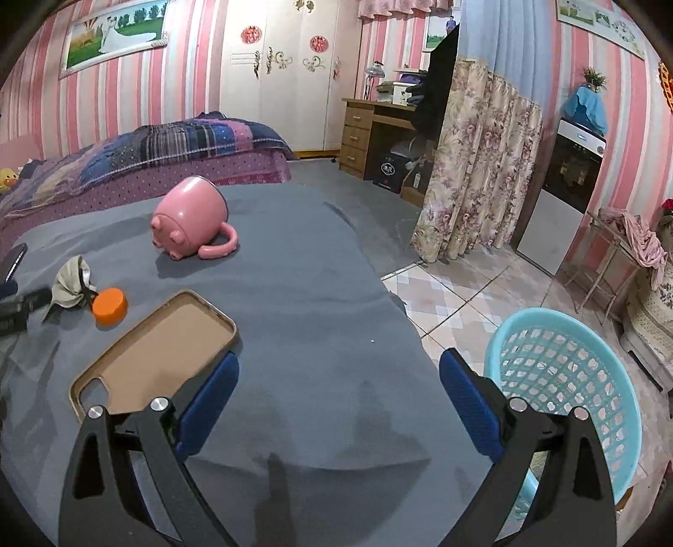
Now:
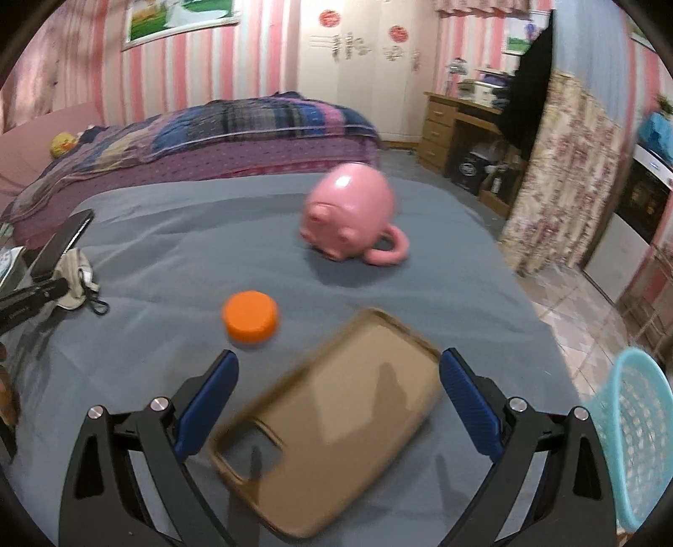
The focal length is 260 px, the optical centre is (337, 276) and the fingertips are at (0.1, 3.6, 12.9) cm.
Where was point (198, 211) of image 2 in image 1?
[97, 234]
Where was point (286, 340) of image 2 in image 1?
[127, 319]
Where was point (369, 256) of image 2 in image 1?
[200, 251]
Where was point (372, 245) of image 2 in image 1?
[205, 242]
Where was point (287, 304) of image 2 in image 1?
[133, 295]
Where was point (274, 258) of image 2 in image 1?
[135, 264]
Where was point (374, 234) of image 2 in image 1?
[203, 233]
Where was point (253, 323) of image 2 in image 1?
[108, 310]
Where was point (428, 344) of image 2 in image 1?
[225, 316]
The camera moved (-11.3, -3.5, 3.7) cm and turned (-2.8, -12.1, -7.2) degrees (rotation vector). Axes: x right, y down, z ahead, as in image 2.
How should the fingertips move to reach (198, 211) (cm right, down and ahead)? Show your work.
Match in image 1: (97, 234)
Lens distortion: too large to triangulate
Depth by eye ≈ 27.0 cm
Right of the camera ≈ -16.5 cm
Down from the camera ≈ -7.7 cm
From the fingertips = (right, down, depth) − fingertips = (-16.5, -7.7, 27.0) − (0.1, 3.6, 12.9) = (-16.6, -11.3, 14.1) cm
Between the fingers? no
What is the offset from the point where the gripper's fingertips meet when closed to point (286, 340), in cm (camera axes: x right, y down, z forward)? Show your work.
Match in image 1: (127, 319)
Lens distortion: too large to triangulate
Depth by eye ≈ 17.1 cm
Right of the camera ≈ -3.5 cm
Down from the camera ≈ 4.3 cm
From the fingertips = (right, down, depth) − fingertips = (-3.5, 4.3, 17.1) − (0.1, 3.6, 12.9) = (-3.6, 0.7, 4.2) cm
Between the fingers? no
